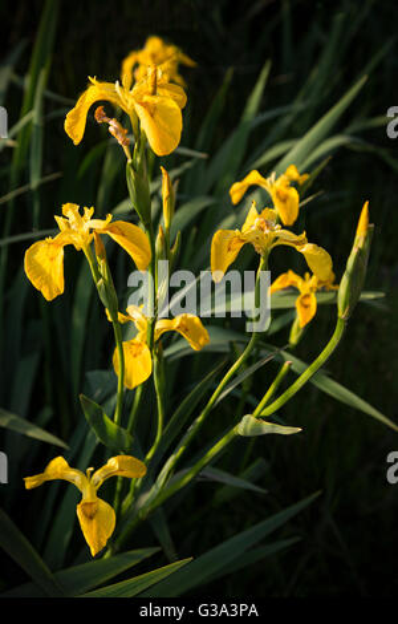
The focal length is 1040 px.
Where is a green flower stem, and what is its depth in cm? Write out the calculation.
Position in the image: (218, 392)
Endpoints: (162, 479), (265, 259)
Apparent size = √((265 − 162)² + (479 − 259)²) = 243 px
Physical size ≈ 18.6 cm
Depth = focal length × physical size / apparent size = 1040 × 18.6 / 243 = 79.6 cm
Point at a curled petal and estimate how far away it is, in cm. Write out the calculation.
Position in the image: (45, 267)
Endpoints: (43, 240), (49, 300)
Apparent size = √((49 − 43)² + (300 − 240)²) = 60 px
Physical size ≈ 4.1 cm
Depth = focal length × physical size / apparent size = 1040 × 4.1 / 60 = 71.1 cm
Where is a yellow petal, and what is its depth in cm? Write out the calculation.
Position in the image: (86, 104)
Endpoints: (66, 133), (112, 82)
Apparent size = √((112 − 66)² + (133 − 82)²) = 69 px
Physical size ≈ 4.6 cm
Depth = focal length × physical size / apparent size = 1040 × 4.6 / 69 = 69.3 cm
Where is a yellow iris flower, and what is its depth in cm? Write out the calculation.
Position in the image: (81, 239)
Endpoints: (24, 264), (138, 227)
Apparent size = √((138 − 24)² + (264 − 227)²) = 120 px
Physical size ≈ 8.1 cm
Depth = focal length × physical size / apparent size = 1040 × 8.1 / 120 = 70.2 cm
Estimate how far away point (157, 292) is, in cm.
72.5
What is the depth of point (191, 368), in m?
1.11
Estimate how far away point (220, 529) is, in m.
1.13
